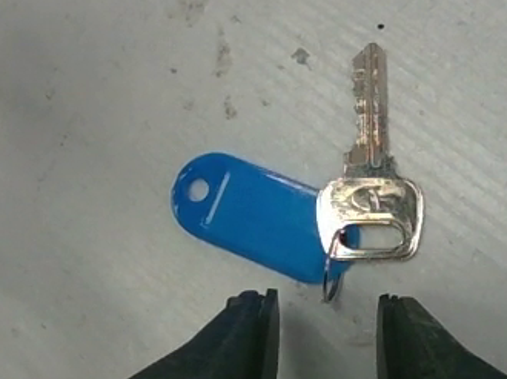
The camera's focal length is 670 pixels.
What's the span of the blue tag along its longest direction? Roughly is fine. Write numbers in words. Four centimetres
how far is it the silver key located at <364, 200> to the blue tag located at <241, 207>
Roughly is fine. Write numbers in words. Three centimetres
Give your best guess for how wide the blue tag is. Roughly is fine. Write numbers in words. Two centimetres
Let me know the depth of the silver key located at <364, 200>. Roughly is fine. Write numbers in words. Sixteen centimetres
